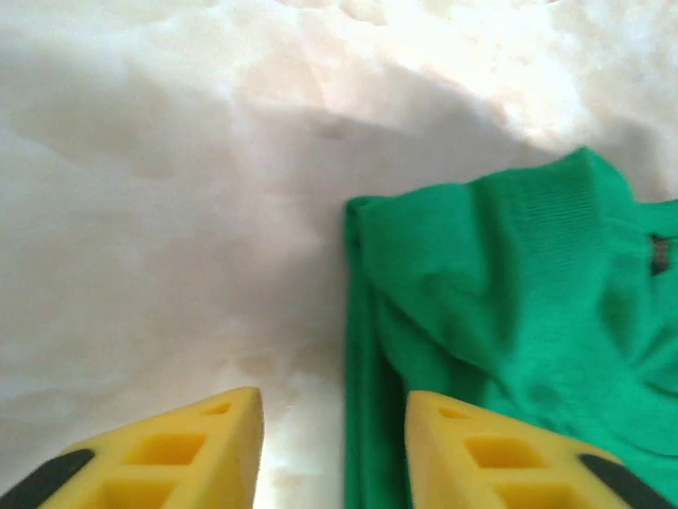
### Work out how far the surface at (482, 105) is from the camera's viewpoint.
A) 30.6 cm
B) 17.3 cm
B

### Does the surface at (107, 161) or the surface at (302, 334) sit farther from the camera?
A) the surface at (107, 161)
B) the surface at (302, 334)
B

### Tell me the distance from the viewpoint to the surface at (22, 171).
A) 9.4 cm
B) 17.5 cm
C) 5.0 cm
A

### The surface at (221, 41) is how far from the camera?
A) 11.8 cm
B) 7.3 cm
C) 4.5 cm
A

